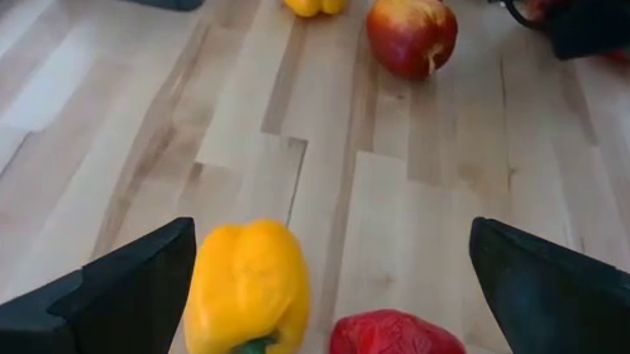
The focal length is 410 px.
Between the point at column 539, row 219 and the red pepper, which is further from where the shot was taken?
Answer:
the point at column 539, row 219
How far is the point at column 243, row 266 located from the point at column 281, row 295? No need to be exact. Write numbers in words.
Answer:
three centimetres
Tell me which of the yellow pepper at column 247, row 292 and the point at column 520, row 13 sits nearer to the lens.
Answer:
the yellow pepper at column 247, row 292
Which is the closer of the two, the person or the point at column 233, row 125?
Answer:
no person visible
